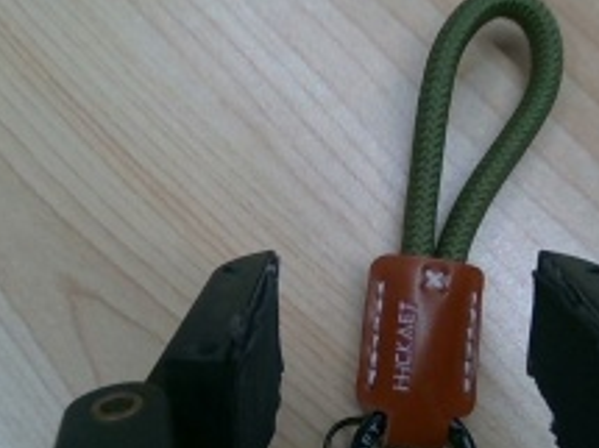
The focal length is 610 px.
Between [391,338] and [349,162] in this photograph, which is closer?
[391,338]

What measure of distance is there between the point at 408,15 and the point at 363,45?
0.045 ft

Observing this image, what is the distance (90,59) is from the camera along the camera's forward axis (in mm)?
158

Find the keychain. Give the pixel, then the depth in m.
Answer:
(422, 349), 0.121 m

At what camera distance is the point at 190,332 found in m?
0.08

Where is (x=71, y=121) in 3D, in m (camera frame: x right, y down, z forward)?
(-0.055, -0.025, 0.155)

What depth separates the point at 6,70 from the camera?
15.9 cm

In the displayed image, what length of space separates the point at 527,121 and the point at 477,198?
22 millimetres

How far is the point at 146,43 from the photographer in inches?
6.18

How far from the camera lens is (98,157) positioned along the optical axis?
5.97 inches

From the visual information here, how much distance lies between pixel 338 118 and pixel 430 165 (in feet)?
0.09

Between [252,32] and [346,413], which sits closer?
[346,413]

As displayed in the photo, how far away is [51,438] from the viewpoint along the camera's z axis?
0.14 meters

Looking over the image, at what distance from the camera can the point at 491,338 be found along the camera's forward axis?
0.432 feet

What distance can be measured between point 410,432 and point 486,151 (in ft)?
0.22

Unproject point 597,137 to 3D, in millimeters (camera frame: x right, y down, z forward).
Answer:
(71, -21, 139)

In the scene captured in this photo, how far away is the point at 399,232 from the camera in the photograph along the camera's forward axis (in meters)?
0.14
